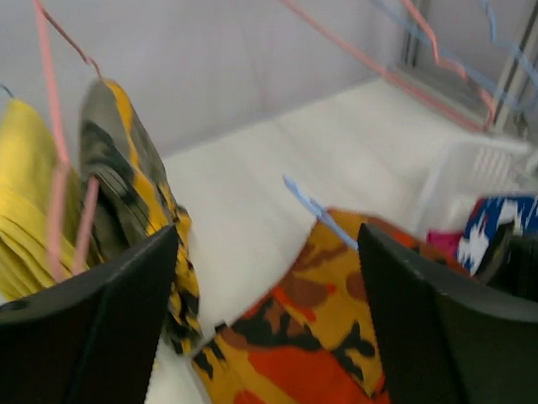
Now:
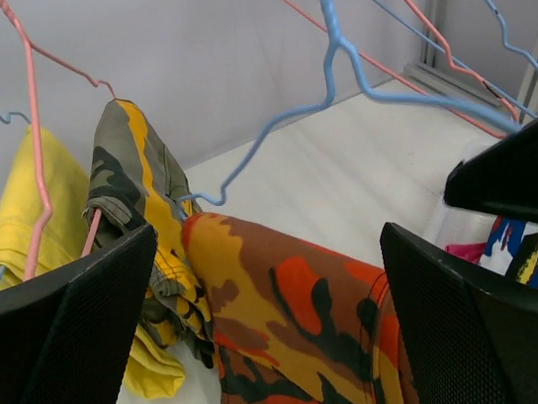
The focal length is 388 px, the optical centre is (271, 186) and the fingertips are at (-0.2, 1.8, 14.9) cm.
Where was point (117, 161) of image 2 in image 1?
[109, 136]
